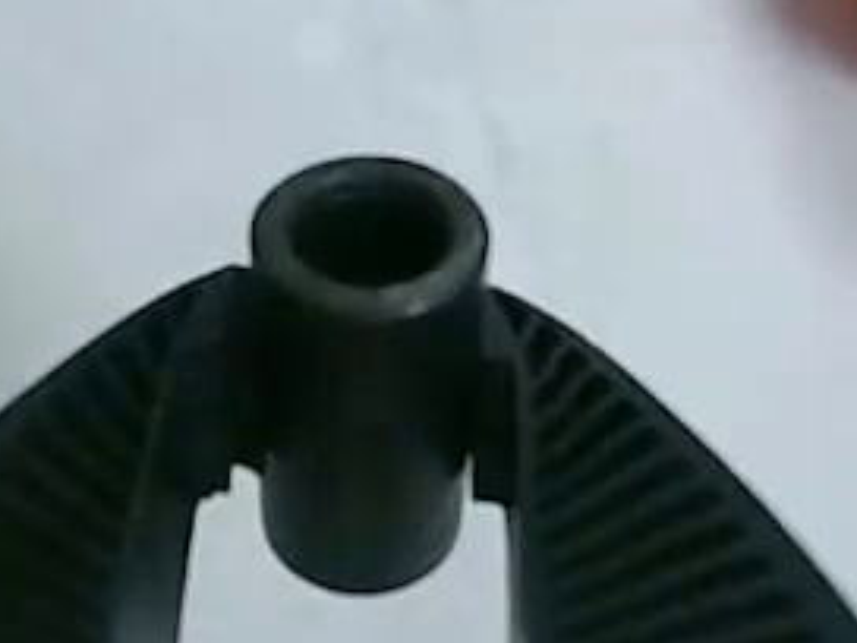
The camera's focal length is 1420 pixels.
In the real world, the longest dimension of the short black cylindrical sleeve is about 1.7 inches.
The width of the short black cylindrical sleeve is 0.8 inches.
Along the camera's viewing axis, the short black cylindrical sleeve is 5.1 inches out.
